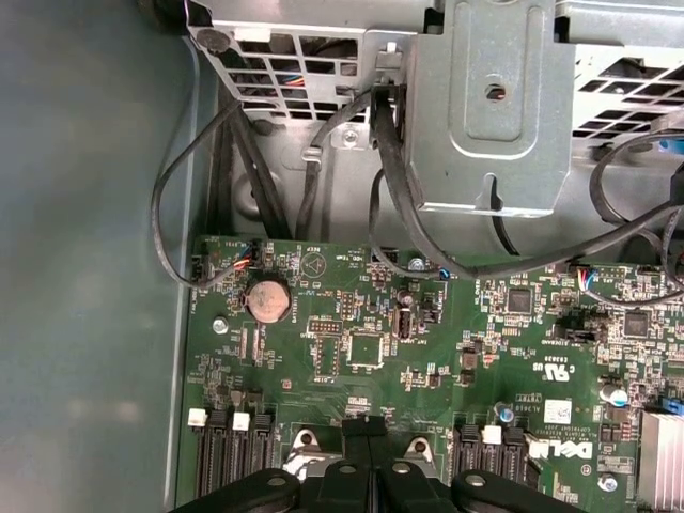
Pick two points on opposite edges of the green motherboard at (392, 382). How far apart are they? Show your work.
Real size ≈ 23.5 cm
Endpoints: (185, 369), (661, 399)
Apparent size = √((661 − 185)² + (399 − 369)²) = 477 px
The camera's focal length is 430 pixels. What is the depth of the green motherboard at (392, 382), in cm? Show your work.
Depth = focal length × real size / apparent size = 430 × 23.5 / 477 = 21.2 cm
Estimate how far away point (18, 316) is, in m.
0.105
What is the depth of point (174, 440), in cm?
20.5
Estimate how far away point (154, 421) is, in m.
0.185
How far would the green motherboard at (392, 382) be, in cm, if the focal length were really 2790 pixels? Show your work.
Depth = focal length × real size / apparent size = 2790 × 23.5 / 477 = 137.5 cm
